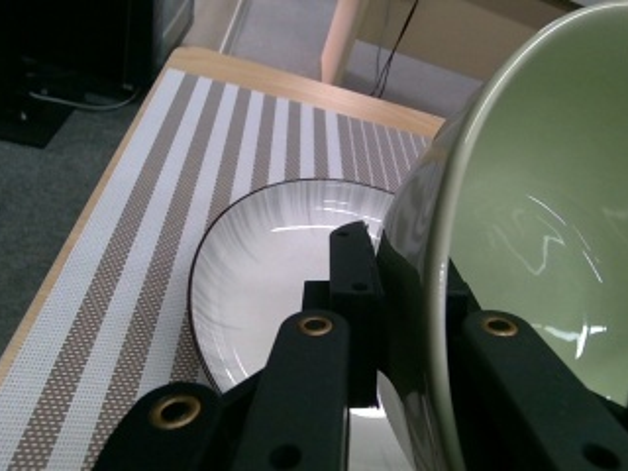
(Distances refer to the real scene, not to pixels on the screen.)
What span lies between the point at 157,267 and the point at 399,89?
6.586 feet

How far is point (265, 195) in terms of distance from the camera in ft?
0.804

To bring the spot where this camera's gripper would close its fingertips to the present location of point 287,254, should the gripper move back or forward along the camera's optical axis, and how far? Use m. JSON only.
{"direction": "forward", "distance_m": 0.136}

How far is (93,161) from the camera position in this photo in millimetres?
1175

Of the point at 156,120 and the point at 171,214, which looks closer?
the point at 171,214

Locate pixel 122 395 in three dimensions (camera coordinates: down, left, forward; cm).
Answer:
(6.6, 7.8, 17.9)

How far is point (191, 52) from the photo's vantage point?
0.396 metres

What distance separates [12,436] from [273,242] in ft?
0.459

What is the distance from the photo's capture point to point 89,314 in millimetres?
199

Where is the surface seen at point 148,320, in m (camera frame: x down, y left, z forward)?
(0.040, 0.077, 0.204)

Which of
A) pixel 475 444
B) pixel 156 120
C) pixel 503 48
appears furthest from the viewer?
pixel 503 48

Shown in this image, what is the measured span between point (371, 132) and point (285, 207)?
0.562 feet

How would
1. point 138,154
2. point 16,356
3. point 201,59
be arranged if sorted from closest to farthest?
point 16,356, point 138,154, point 201,59

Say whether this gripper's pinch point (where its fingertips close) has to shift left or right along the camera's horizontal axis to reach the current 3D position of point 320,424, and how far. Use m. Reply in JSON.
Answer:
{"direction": "left", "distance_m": 0.017}

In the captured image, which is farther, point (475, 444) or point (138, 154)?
point (138, 154)

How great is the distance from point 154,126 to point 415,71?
86.25 inches

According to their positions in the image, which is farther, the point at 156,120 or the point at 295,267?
the point at 156,120

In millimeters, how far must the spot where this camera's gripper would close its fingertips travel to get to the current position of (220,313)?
112

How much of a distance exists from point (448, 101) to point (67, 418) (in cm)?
226.2

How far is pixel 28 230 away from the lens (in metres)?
0.981

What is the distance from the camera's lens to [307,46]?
217.2 centimetres

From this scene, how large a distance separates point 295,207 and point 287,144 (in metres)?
0.096

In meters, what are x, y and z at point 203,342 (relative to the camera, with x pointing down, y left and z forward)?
(0.043, 0.044, 0.173)

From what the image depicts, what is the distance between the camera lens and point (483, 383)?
6.0 centimetres

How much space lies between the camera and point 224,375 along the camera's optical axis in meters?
0.175

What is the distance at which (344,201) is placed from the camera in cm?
27.1

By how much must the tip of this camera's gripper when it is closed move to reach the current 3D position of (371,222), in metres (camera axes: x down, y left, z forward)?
(-0.015, -0.020, 0.163)
